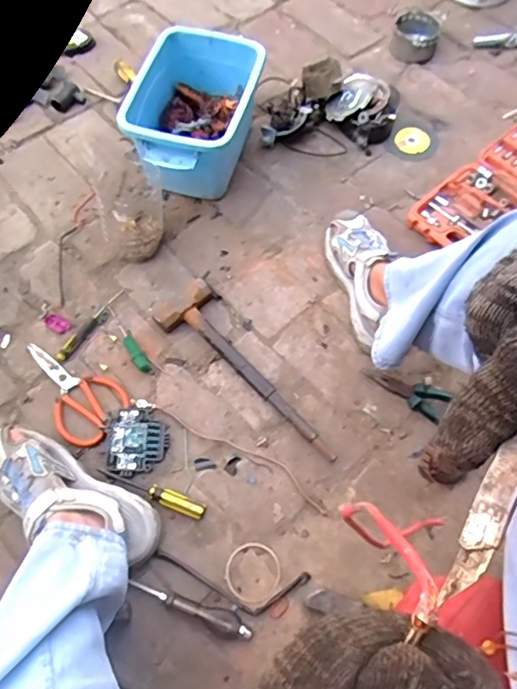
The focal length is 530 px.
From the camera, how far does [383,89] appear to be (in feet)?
3.299

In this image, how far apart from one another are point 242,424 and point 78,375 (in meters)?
0.268

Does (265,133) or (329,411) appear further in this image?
(265,133)

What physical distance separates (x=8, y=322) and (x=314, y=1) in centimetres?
101.5

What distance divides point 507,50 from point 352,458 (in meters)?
0.992

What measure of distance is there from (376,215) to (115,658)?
32.17 inches

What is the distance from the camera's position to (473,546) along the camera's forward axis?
159 mm

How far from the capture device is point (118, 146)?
3.450 feet

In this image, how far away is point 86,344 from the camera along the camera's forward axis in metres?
0.860

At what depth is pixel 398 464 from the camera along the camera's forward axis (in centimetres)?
79.3

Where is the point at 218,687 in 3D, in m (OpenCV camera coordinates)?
(-0.050, 0.432, 0.672)

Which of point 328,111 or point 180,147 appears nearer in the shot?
point 180,147

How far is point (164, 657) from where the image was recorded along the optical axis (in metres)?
0.689

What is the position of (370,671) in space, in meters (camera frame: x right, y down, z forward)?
(0.030, 0.089, 0.145)

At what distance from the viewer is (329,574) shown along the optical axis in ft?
2.385

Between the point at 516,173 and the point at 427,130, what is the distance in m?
0.191

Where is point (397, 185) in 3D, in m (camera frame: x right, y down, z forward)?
(0.265, -0.303, 1.017)

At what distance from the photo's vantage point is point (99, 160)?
1.045 meters

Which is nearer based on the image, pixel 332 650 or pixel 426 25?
pixel 332 650

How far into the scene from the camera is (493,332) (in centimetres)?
18.8

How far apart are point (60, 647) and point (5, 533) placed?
0.327 metres

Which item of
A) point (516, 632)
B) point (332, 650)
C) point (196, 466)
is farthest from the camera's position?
point (196, 466)

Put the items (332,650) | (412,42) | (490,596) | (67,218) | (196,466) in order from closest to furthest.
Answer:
(332,650), (490,596), (196,466), (67,218), (412,42)
